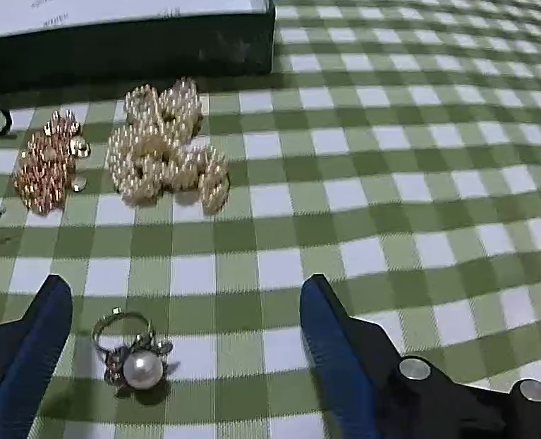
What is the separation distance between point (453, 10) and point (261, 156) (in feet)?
0.69

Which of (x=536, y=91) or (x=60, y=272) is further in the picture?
(x=536, y=91)

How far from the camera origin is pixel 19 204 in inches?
5.97

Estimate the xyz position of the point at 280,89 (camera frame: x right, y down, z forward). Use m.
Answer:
(0.006, -0.061, 0.201)

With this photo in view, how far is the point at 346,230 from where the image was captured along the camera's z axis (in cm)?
15.5

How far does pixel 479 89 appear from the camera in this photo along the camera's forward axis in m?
0.21

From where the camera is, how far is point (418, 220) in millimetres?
159

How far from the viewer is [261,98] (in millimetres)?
196

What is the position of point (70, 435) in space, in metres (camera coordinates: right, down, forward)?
(-0.054, 0.064, 0.104)

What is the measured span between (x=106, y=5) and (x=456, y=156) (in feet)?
0.76

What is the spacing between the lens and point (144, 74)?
0.642 feet

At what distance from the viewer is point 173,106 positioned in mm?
182

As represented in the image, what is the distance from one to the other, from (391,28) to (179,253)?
0.19 m

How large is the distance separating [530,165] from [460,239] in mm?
67

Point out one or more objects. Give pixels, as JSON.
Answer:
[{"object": "pearl ring", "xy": [136, 359]}]

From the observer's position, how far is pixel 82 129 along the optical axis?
0.18 m

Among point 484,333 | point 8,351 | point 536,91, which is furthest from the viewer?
point 536,91

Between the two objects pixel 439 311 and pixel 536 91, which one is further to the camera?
pixel 536 91
